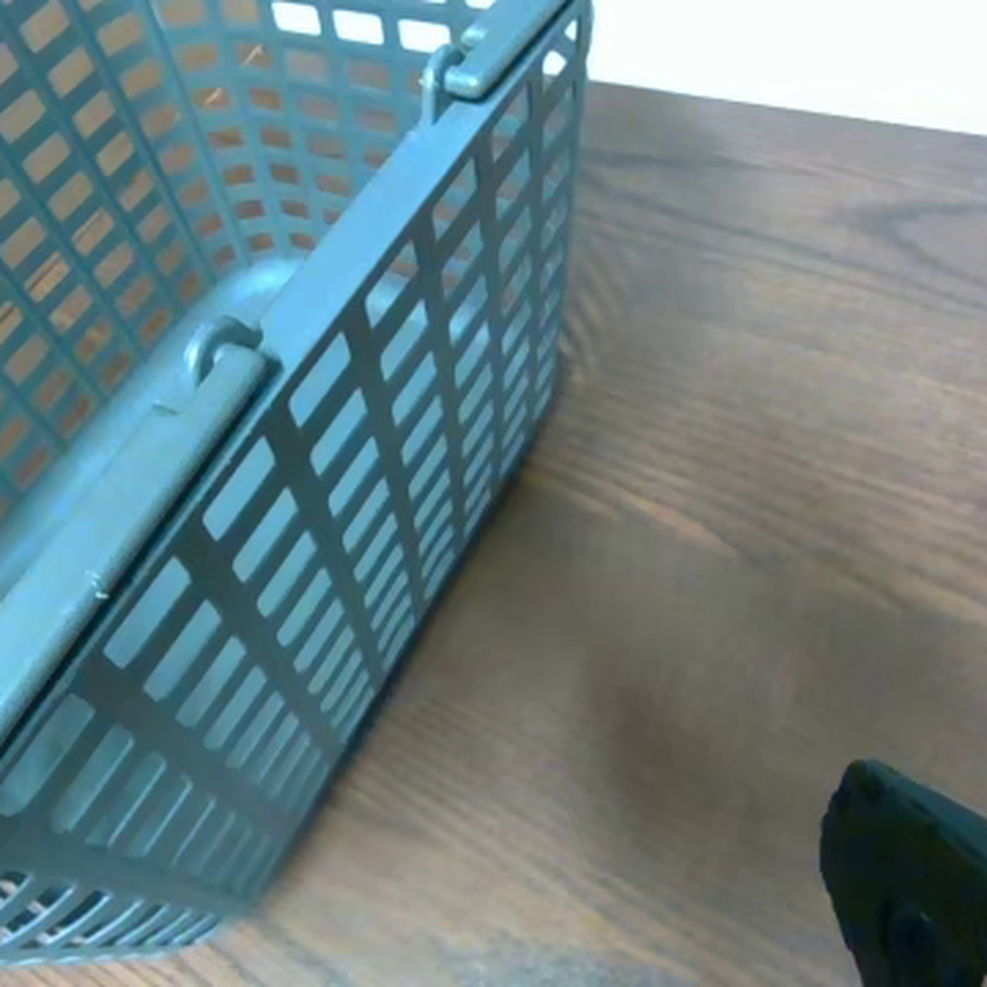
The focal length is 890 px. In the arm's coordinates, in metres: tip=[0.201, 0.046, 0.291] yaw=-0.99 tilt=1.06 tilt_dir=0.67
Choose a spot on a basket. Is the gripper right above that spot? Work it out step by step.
Basket: pixel (201, 437)
Spot straight below the gripper: below the picture
Gap right in the picture: about -0.042 m
Gap up in the picture: about 0.075 m
Picture right, in the arm's axes = (cos(yaw), sin(yaw)) = (cos(-0.99), sin(-0.99)) = (0.549, -0.836)
Picture up, in the arm's axes = (-sin(yaw), cos(yaw)) = (0.836, 0.549)
Move = gap right * picture right + gap up * picture up = -0.042 * (0.549, -0.836) + 0.075 * (0.836, 0.549) = (0.040, 0.076) m
New position = tip + move = (0.201, 0.046) + (0.040, 0.076) = (0.241, 0.122) m
Length of the move = sqrt(0.040^2 + 0.076^2) = 0.086 m
Lined up (within 0.02 m)? 0.086 >= 0.02, so no
